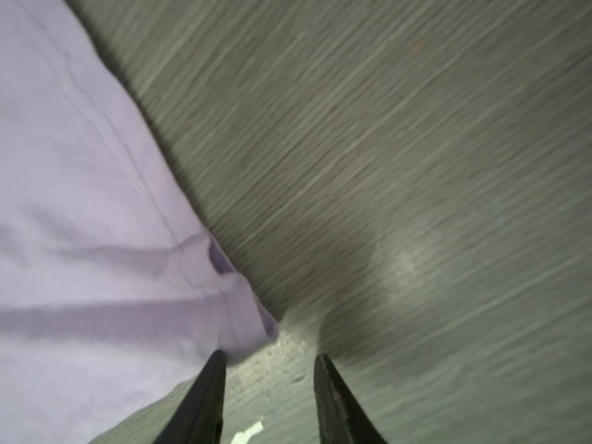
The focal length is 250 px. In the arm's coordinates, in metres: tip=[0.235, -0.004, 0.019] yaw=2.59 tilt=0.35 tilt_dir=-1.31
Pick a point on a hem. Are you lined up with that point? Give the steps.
Hem: pixel (253, 322)
Going straight down, the gripper lands at: (275, 346)
Offset right in the picture ≈ -0.007 m
Offset up in the picture ≈ 0.012 m
Picture right, in the arm's axes = (cos(yaw), sin(yaw)) = (cos(2.59), sin(2.59)) = (-0.852, 0.524)
Picture up, in the arm's axes = (-sin(yaw), cos(yaw)) = (-0.524, -0.852)
Move = offset right × picture right + offset up × picture up = -0.007 × (-0.852, 0.524) + 0.012 × (-0.524, -0.852) = (0.000, -0.014) m
Goal = tip + move = (0.235, -0.004) + (0.000, -0.014) = (0.235, -0.018) m
Length of the move = √(0.000² + (-0.014)²) = 0.014 m
Lined up (within 0.02 m)? 0.014 < 0.02, so yes
